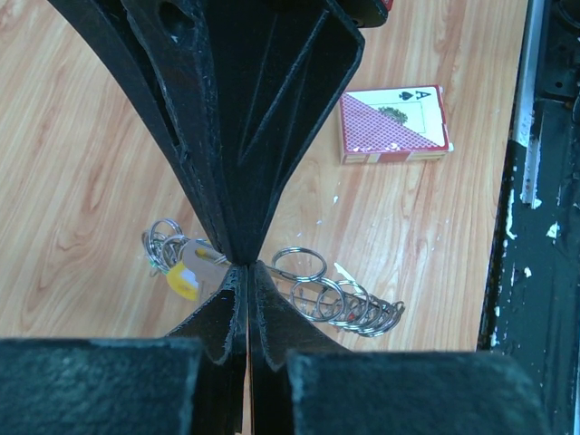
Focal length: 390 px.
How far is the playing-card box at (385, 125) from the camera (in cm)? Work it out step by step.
Actual span ≈ 9.0 cm
Endpoints: (342, 129), (445, 121)
Span in the image = √((445 − 342)² + (129 − 121)²) = 103 px
Distance = focal length × actual span ÷ span in the image = 390 × 9.0 ÷ 103 = 34.1 cm
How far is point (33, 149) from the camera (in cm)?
39.8
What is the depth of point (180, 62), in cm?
8.4
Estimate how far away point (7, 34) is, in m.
0.441
